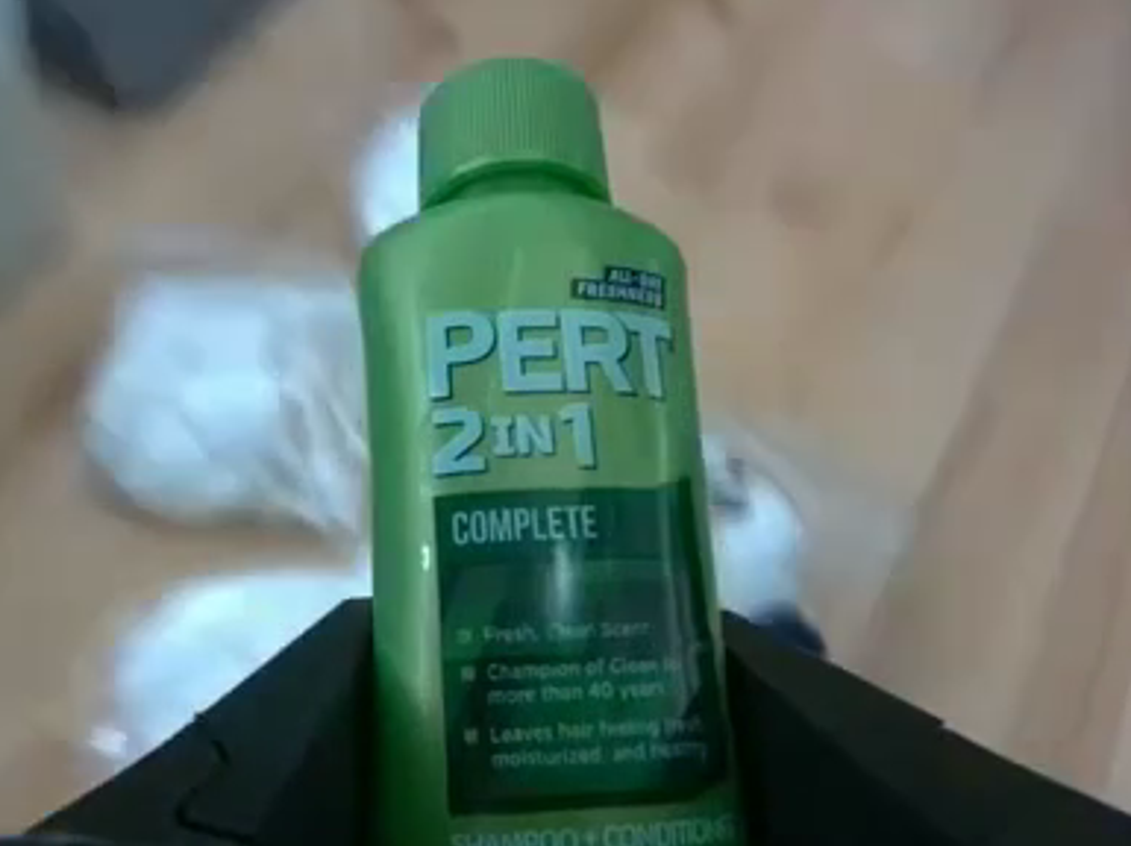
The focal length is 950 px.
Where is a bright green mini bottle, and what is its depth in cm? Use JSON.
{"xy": [556, 835], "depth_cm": 7.9}
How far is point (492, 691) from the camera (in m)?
0.08
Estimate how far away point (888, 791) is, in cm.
6.5
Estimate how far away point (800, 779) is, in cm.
7.8
